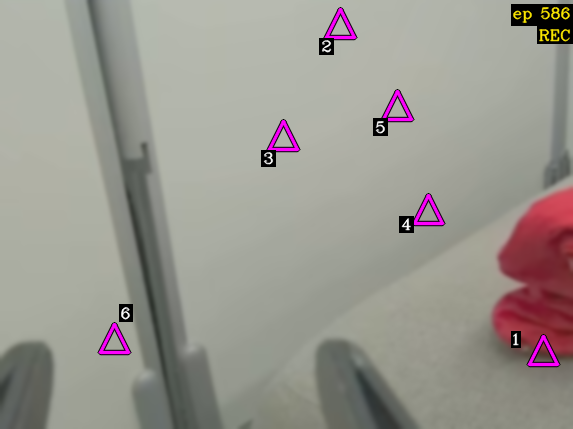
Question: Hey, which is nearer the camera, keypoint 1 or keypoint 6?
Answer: Keypoint 1

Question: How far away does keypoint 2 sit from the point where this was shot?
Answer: 100.2 centimetres

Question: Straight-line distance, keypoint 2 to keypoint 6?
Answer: 53.1 centimetres

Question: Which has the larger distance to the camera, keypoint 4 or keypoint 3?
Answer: Keypoint 4

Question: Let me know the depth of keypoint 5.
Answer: 113.4 centimetres

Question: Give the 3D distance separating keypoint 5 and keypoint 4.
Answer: 21.1 centimetres

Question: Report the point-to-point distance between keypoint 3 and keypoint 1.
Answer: 51.4 centimetres

